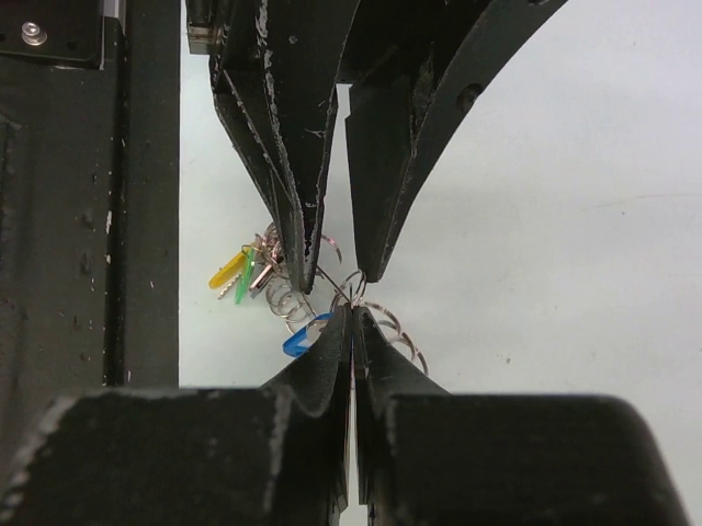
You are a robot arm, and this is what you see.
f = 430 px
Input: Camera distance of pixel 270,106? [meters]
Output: around 0.109 m
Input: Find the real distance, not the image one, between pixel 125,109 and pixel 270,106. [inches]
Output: around 9.9 in
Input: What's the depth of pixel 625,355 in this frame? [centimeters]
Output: around 38.6 cm
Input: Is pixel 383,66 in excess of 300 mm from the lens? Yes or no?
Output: no
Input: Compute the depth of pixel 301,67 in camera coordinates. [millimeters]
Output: around 102 mm
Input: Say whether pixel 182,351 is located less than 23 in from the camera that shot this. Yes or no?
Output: yes
